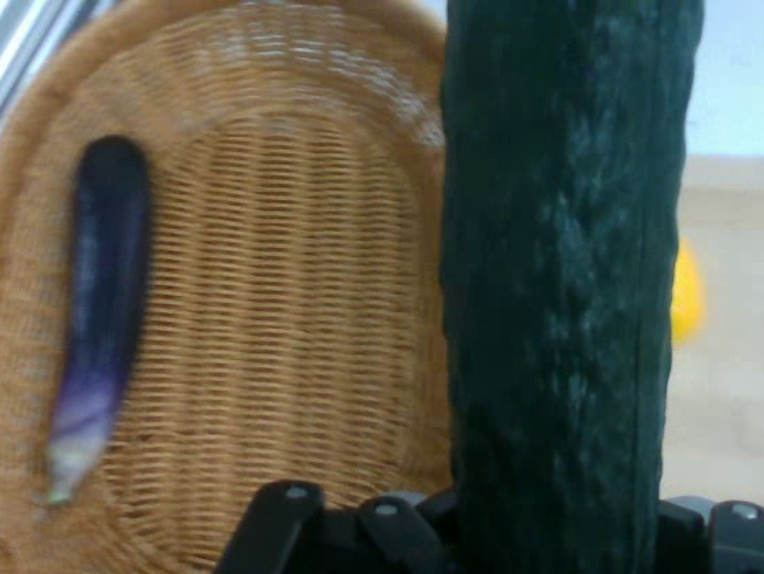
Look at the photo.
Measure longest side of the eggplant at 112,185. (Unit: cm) 17.9 cm
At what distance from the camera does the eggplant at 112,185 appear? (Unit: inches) 17.3 in
